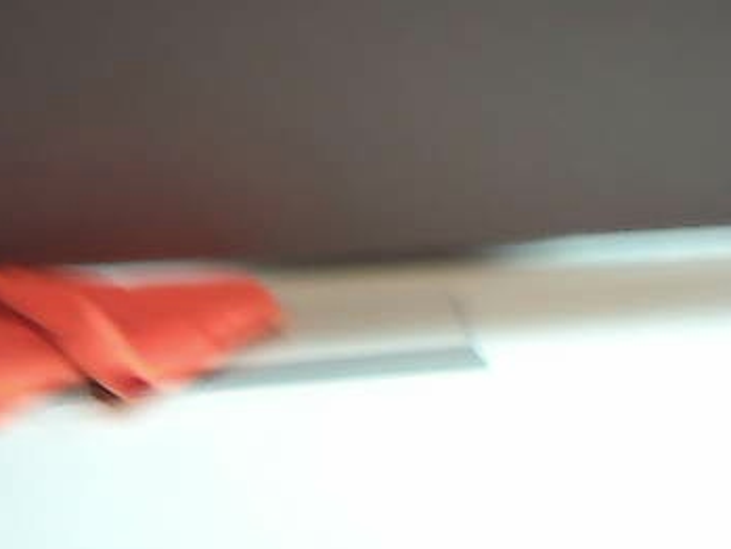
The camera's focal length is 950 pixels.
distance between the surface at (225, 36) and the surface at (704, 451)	42.6 cm.
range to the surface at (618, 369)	69.4 cm.
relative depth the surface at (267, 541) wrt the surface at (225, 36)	-10.9 cm.
